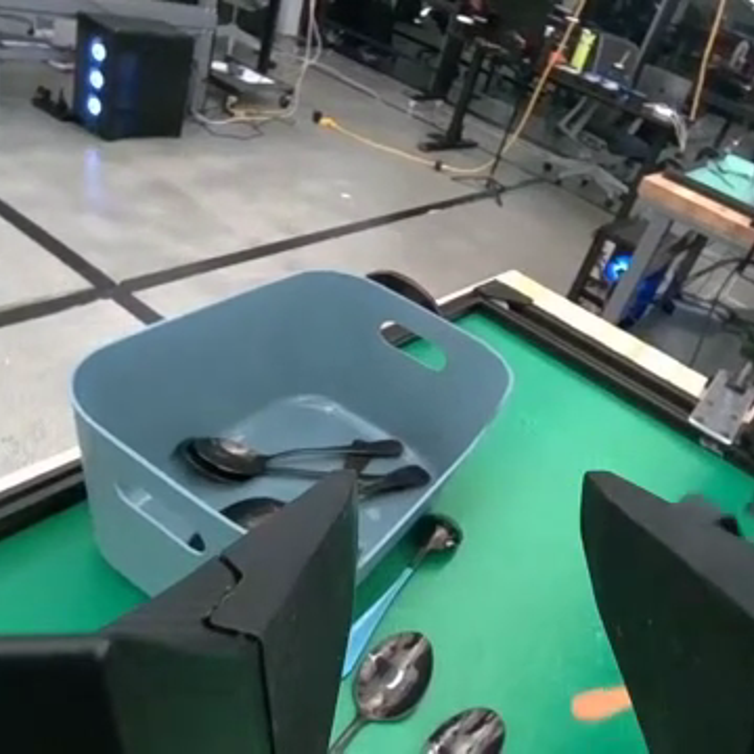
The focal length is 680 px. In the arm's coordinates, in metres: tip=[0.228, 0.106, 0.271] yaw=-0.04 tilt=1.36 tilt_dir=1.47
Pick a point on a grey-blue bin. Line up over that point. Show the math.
Grey-blue bin: at (290, 419)
Spot straight below the gripper: below the picture
Gap right in the picture ≈ -0.028 m
Gap up in the picture ≈ 0.360 m
Picture right, in the arm's axes = (cos(yaw), sin(yaw)) = (cos(-0.04), sin(-0.04)) = (0.999, -0.040)
Picture up, in the arm's axes = (-sin(yaw), cos(yaw)) = (0.040, 0.999)
Move = gap right * picture right + gap up * picture up = -0.028 * (0.999, -0.040) + 0.360 * (0.040, 0.999) = (-0.014, 0.361) m
Target = tip + move = (0.228, 0.106) + (-0.014, 0.361) = (0.214, 0.467) m
Length of the move = sqrt((-0.014)^2 + 0.361^2) = 0.361 m
Lined up to begin with (within 0.02 m)? 0.361 >= 0.02, so no
